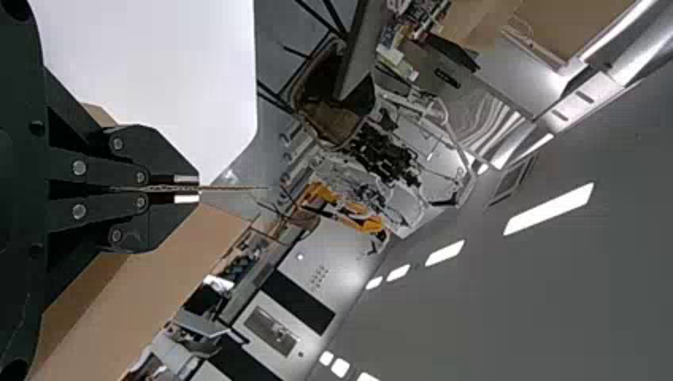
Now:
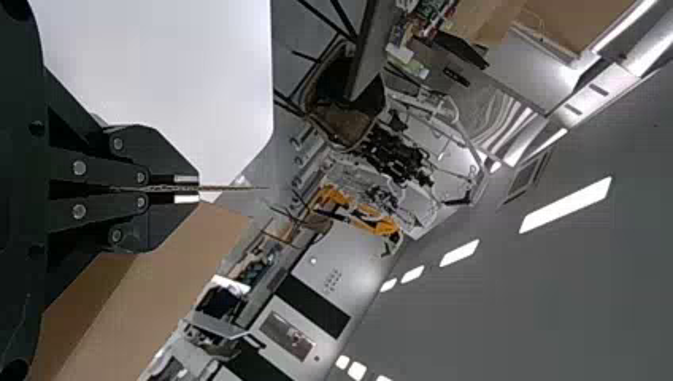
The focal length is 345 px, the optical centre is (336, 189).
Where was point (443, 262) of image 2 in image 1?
[429, 262]
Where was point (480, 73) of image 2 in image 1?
[470, 76]
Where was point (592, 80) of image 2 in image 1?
[579, 87]
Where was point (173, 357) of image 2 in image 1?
[152, 354]
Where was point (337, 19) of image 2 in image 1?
[328, 17]
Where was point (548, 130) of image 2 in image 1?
[535, 135]
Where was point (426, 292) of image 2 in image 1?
[411, 291]
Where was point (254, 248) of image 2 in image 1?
[240, 243]
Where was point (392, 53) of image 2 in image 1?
[383, 53]
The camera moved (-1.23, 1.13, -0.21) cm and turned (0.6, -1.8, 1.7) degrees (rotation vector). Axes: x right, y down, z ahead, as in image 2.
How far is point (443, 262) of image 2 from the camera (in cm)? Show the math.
Match in image 1: (429, 262)
Lens distortion: small
Without the rotation = (429, 262) rotated by (-0.6, 1.8, -1.7) degrees = (443, 263)
Shift in y = 263 - 262 = 1 px, too small to triangulate
Estimated depth: about 621.2 cm
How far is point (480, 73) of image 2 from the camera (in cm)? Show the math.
Match in image 1: (470, 76)
Lens distortion: small
Without the rotation = (470, 76) rotated by (-0.6, 1.8, -1.7) degrees = (479, 74)
Shift in x = 479 - 480 = -1 px, too small to triangulate
Estimated depth: about 411.4 cm
